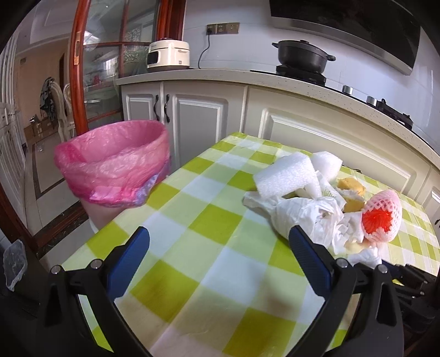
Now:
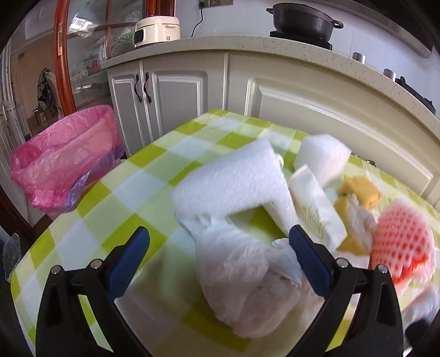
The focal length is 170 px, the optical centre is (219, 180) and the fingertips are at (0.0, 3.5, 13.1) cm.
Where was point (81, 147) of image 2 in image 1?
[154, 152]
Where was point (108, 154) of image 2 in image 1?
[168, 161]
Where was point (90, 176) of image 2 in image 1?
[157, 178]
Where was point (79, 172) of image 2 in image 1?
[147, 174]
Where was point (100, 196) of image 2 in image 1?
[170, 193]
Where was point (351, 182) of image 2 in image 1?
[344, 180]
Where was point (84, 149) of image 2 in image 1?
[156, 154]
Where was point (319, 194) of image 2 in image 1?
[328, 185]
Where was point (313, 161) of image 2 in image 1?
[319, 168]
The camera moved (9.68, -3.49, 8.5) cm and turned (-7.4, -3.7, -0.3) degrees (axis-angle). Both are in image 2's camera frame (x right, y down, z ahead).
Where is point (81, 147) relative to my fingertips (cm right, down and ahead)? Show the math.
Same point in image 1: (154, 152)
Lens distortion: too large to triangulate
Estimated depth ≈ 16.8 cm
Right of the camera ≈ -18.4 cm
Down from the camera ≈ -4.4 cm
From the fingertips = (right, down, depth) − fingertips = (-18.4, -4.4, 16.8) − (0.0, 3.5, 13.1) = (-18.4, -7.9, 3.7) cm
Would closing now pinch that exact spot? no
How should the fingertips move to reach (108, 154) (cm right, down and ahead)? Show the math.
Same point in image 1: (168, 161)
Lens distortion: too large to triangulate
Estimated depth ≈ 22.3 cm
Right of the camera ≈ -17.5 cm
Down from the camera ≈ -4.1 cm
From the fingertips = (right, down, depth) − fingertips = (-17.5, -4.1, 22.3) − (0.0, 3.5, 13.1) = (-17.5, -7.6, 9.2) cm
Would closing now pinch that exact spot? no
